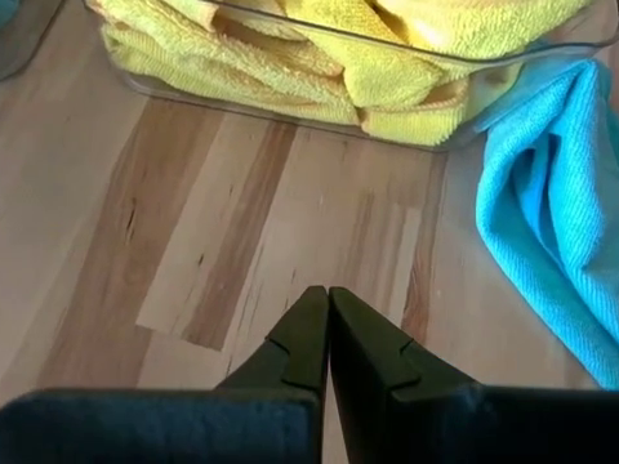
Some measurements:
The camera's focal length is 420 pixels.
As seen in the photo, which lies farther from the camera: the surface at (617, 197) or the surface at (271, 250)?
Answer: the surface at (617, 197)
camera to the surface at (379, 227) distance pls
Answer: 9.7 inches
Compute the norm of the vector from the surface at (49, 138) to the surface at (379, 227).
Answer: 7.5 inches
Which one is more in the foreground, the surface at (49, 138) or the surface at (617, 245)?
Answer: the surface at (49, 138)
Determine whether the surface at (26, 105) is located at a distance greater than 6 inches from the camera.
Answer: yes
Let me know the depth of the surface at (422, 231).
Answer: 9.9 inches
